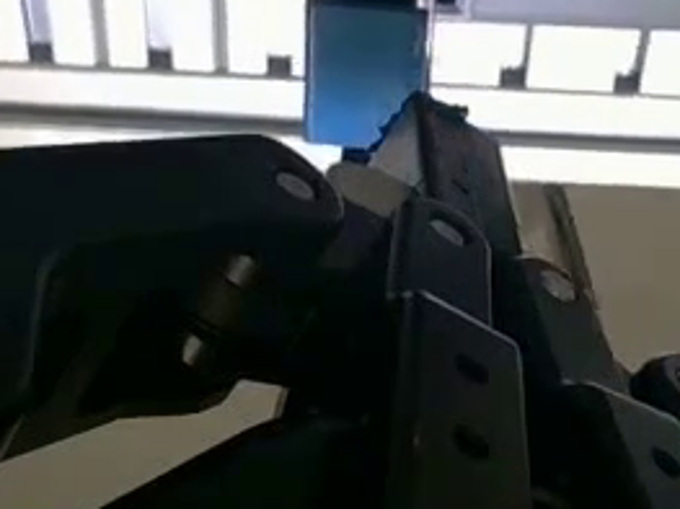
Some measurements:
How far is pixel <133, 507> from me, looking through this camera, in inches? About 3.0 inches
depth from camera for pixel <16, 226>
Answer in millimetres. About 88 millimetres
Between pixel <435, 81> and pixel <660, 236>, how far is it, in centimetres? About 101.0 centimetres
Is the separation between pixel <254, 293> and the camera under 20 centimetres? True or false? True
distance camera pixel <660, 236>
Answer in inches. About 50.7 inches
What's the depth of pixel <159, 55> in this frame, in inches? About 13.9 inches
